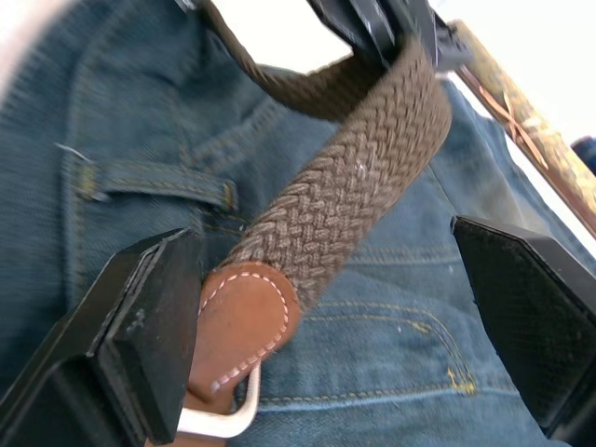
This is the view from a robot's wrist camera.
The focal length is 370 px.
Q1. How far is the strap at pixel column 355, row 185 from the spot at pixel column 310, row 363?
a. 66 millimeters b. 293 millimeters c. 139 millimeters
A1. a

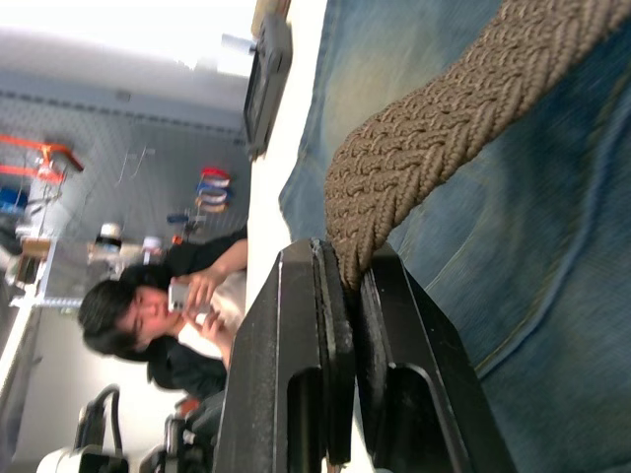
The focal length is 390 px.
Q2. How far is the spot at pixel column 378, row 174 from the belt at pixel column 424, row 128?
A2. 12 millimeters

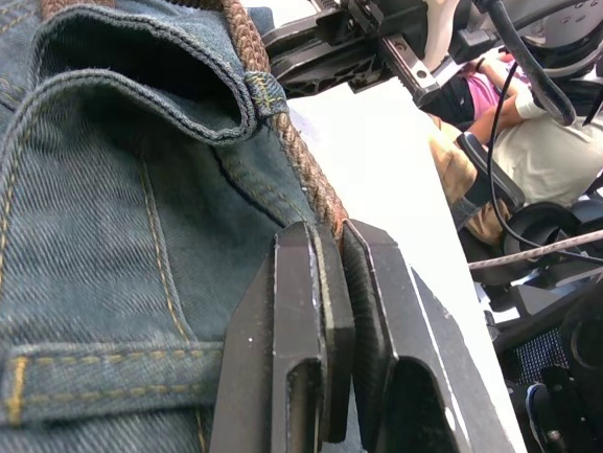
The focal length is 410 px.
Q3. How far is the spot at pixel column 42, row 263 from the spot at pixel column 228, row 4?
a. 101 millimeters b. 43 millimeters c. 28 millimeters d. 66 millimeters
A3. a

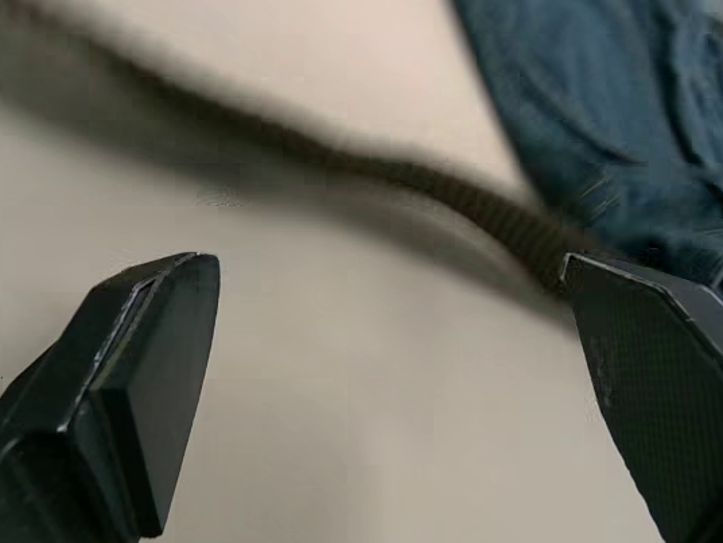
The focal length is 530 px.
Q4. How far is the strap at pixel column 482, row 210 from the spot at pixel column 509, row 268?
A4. 21 millimeters

